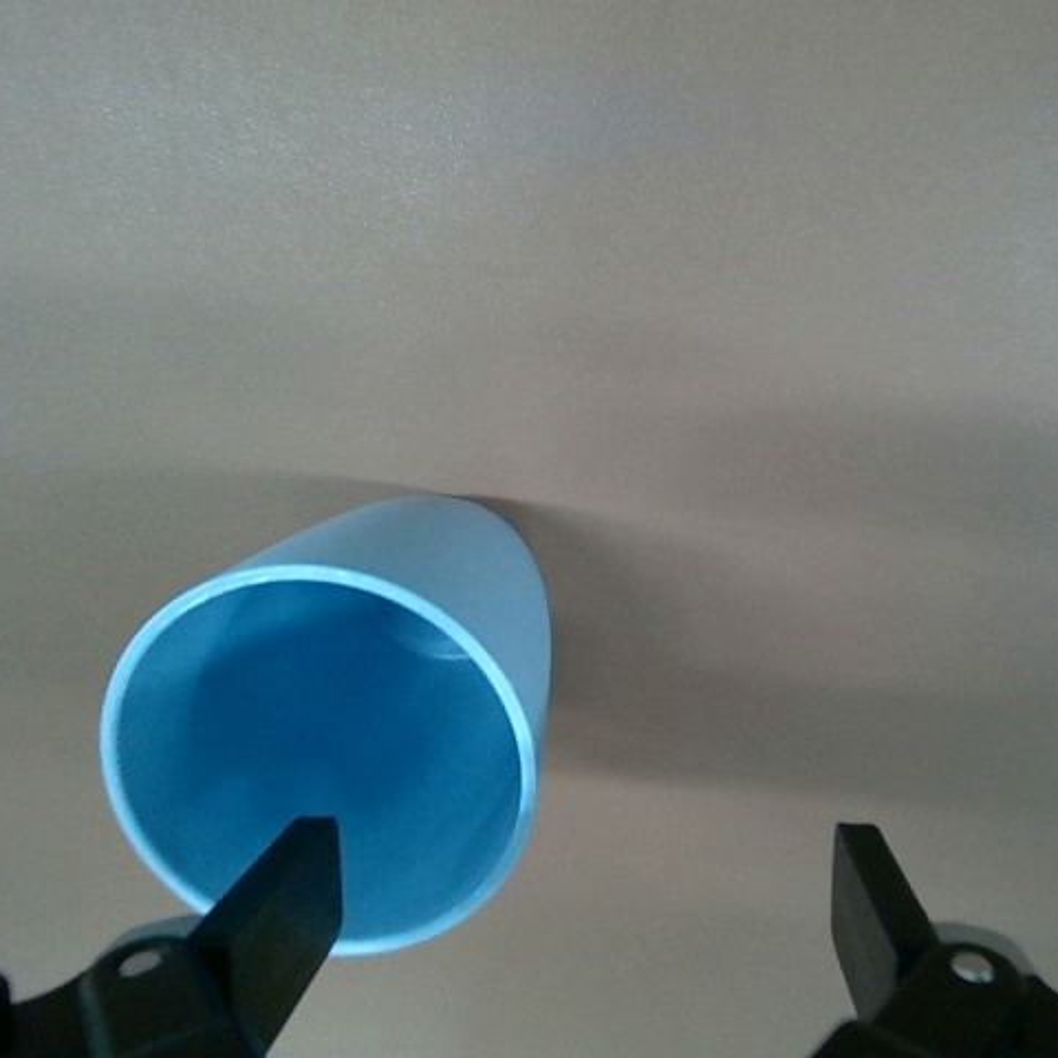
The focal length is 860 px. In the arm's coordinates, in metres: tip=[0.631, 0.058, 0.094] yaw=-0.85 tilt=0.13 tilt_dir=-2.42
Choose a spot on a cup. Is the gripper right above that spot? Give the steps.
Cup: at (347, 739)
Where the gripper would land: (612, 651)
Offset right in the image ≈ -0.066 m
Offset up in the image ≈ -0.004 m
Image right, in the arm's axes = (cos(yaw), sin(yaw)) = (cos(-0.85), sin(-0.85)) = (0.660, -0.751)
Image up, in the arm's axes = (-sin(yaw), cos(yaw)) = (0.751, 0.660)
Move = offset right × image right + offset up × image up = -0.066 × (0.660, -0.751) + (-0.004) × (0.751, 0.660) = (-0.047, 0.047) m
New position = tip + move = (0.631, 0.058) + (-0.047, 0.047) = (0.584, 0.105) m
Distance to move = √((-0.047)² + 0.047²) = 0.066 m
Lined up (within 0.02 m)? 0.066 ≥ 0.02, so no
